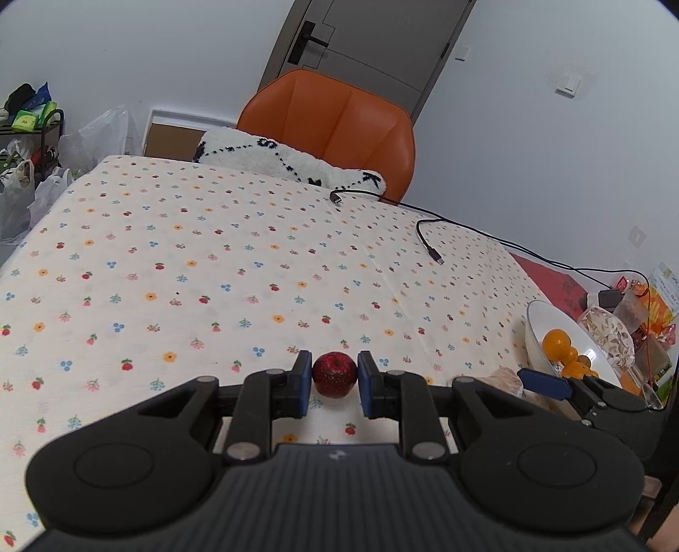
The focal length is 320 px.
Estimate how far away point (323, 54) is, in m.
1.249
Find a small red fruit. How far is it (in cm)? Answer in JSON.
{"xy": [333, 372], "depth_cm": 14.0}
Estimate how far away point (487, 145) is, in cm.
117.8
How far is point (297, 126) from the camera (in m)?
0.773
